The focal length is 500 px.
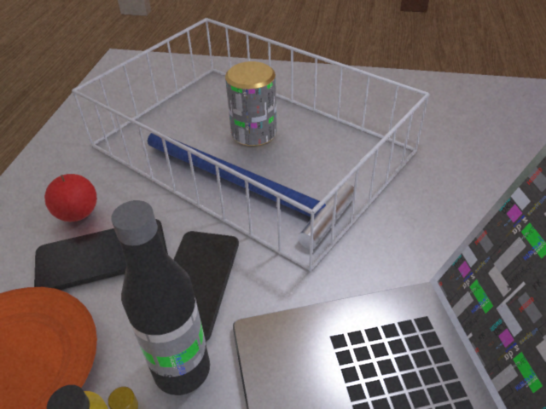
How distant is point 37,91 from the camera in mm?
2513

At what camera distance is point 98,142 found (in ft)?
2.649

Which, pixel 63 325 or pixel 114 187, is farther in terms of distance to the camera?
pixel 114 187

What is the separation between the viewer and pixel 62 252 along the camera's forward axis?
63.4 centimetres

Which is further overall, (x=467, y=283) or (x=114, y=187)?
(x=114, y=187)

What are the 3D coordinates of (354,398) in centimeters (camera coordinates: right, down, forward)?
(7.9, 18.8, 48.6)

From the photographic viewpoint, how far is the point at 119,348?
0.545 m

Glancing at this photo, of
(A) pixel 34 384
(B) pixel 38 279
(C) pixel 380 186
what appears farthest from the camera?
(C) pixel 380 186

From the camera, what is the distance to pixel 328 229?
645 mm

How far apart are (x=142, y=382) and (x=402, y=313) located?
0.286 meters

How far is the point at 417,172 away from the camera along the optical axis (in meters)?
0.735

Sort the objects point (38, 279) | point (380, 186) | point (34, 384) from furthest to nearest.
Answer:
point (380, 186)
point (38, 279)
point (34, 384)

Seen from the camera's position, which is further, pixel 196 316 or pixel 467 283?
pixel 467 283

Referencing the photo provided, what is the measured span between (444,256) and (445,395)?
189 millimetres

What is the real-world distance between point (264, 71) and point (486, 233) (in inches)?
15.47

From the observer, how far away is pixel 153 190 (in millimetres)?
723

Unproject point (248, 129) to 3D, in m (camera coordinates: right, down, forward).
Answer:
(-0.037, -0.113, 0.764)

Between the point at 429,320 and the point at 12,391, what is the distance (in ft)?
1.443

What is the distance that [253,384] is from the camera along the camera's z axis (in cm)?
49.9

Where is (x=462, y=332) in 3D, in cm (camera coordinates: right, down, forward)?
(19.9, 13.5, 52.8)

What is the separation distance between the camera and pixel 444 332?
53.5 centimetres

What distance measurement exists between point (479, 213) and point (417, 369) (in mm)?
263

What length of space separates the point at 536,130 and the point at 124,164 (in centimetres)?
64.5
